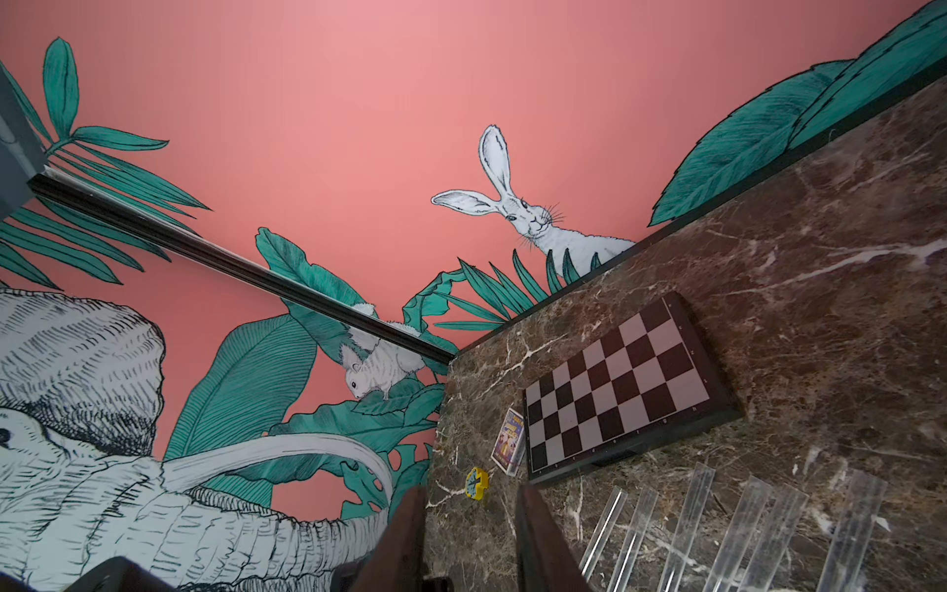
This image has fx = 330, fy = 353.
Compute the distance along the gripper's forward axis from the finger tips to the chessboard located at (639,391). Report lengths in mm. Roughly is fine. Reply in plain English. The along-axis distance from the fingertips to the chessboard works out to 242 millimetres.
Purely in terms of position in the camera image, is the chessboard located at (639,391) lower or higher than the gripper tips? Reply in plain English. In the camera image, the chessboard located at (639,391) appears higher than the gripper tips.
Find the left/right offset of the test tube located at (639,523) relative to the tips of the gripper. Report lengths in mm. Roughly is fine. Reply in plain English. The sideways correction needed to align the end effector with the test tube located at (639,523) is 182 millimetres to the right.
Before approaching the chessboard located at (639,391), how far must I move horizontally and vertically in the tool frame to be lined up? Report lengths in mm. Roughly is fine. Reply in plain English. In gripper coordinates, pointing the fingers straight at the chessboard located at (639,391) calls for a shift of 196 millimetres to the right and 168 millimetres down.
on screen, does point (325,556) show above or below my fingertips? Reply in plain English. In the picture, point (325,556) is below the fingertips.
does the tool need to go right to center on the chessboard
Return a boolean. true
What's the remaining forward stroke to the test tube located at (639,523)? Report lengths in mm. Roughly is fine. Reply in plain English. Along the gripper's pointing direction, the test tube located at (639,523) lies ahead of the fingertips by 160 millimetres.
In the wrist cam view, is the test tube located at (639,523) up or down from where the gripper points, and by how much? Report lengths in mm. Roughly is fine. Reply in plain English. In the end effector frame, the vertical misalignment between the approach axis and the test tube located at (639,523) is 267 millimetres down.
